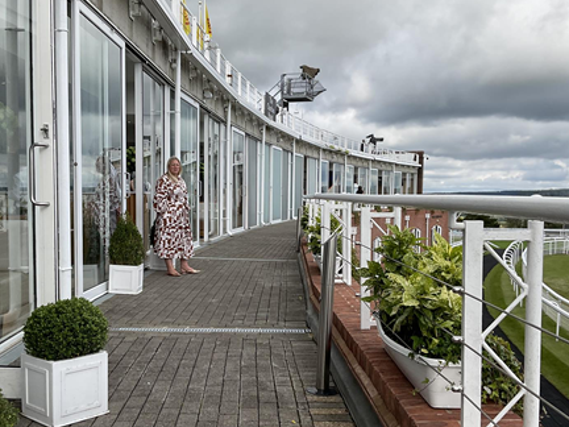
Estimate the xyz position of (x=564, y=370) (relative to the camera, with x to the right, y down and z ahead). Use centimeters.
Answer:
(880, 496, 1945)

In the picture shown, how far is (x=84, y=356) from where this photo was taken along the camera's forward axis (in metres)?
3.43

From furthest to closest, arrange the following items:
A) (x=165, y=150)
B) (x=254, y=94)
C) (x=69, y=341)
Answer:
(x=254, y=94) > (x=165, y=150) > (x=69, y=341)

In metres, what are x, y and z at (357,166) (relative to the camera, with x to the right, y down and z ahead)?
(4.43, -2.82, 37.72)

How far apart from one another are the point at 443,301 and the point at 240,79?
622 inches

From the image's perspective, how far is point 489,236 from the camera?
6.86ft

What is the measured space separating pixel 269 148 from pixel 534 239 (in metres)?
21.4

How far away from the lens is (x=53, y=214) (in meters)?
3.68

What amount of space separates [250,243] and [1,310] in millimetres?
10457

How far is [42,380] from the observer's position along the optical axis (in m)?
3.34

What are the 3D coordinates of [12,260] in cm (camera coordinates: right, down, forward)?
(-188, 32, 417)

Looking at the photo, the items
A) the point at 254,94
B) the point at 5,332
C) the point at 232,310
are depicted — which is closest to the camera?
the point at 5,332

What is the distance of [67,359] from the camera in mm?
3368

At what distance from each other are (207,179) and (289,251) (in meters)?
2.80

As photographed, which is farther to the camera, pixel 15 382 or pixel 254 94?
pixel 254 94

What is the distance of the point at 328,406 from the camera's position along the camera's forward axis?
369cm

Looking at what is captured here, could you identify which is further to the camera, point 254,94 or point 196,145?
point 254,94

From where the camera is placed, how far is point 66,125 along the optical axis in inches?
215

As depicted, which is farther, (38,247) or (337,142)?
(337,142)

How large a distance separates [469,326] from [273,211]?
22.1m

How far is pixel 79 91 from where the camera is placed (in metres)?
6.31

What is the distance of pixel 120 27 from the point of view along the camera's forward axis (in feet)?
25.5

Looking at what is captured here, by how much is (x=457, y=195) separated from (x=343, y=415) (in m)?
1.88
